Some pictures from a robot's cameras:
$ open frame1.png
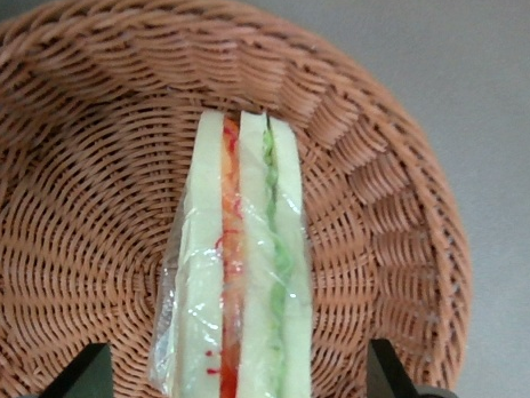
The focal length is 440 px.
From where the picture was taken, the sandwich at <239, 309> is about 16 centimeters away.
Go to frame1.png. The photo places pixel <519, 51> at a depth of 24 centimeters.
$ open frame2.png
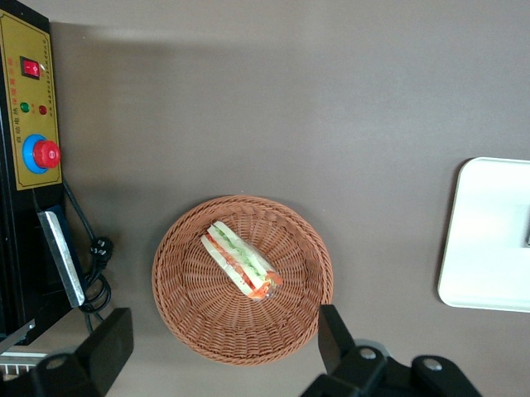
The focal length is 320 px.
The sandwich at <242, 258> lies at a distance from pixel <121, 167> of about 27 centimeters.
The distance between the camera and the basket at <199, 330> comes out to 56 centimeters.
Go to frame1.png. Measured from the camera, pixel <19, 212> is 26 centimeters away.
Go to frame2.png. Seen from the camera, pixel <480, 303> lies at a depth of 58 centimeters.
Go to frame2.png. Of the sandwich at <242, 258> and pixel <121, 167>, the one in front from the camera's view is the sandwich at <242, 258>.
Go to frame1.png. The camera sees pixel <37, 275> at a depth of 26 centimeters.
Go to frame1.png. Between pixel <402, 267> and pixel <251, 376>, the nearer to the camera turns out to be pixel <251, 376>.
